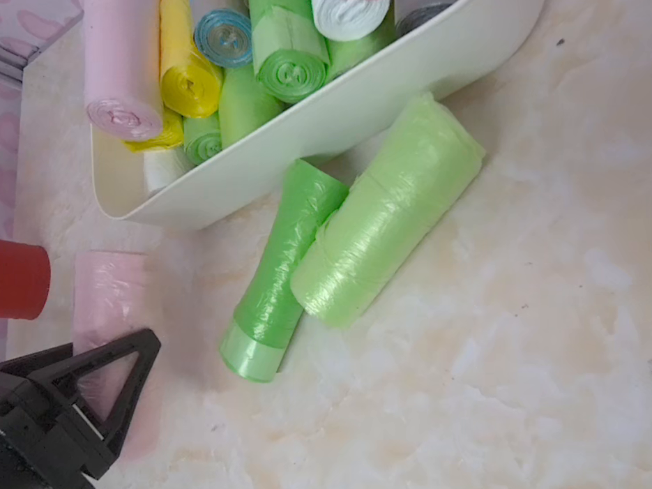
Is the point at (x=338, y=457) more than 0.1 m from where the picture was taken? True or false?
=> true
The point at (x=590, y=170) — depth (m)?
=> 0.251 m
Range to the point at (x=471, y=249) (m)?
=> 0.283 m
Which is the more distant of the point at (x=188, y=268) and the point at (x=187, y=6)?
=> the point at (x=188, y=268)
